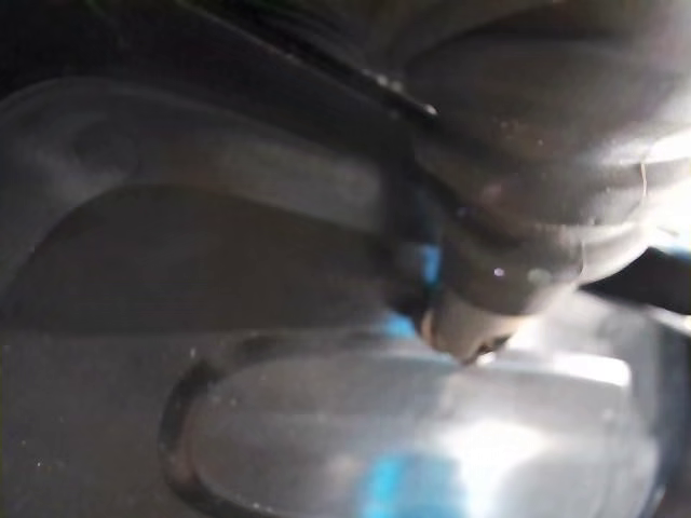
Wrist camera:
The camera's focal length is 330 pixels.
distance camera to point 146,216 ... 81 mm
Euclidean distance point 120,204 to point 26,245 ... 22 mm
measured depth of point 92,37 ... 71 mm
point-to-point distance point 146,216–point 396,237 ... 66 mm
point 26,245 observed depth ... 75 mm
distance from camera to point 396,237 ... 96 mm
point 356,188 camera distance ... 90 mm
